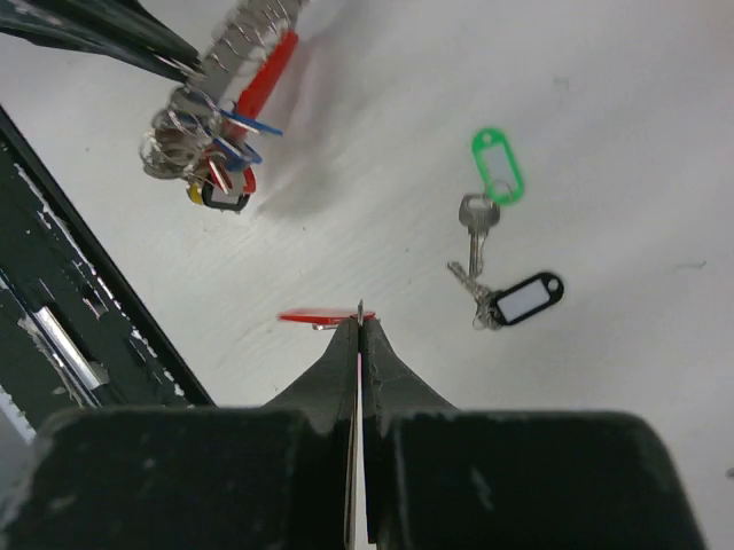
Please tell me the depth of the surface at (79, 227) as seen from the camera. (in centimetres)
31.2
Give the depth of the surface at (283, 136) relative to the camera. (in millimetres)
288
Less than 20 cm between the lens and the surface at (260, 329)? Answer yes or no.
No
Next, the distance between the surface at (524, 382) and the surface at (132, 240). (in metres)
0.279
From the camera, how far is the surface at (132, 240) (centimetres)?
30.7
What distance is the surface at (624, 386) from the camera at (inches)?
11.0
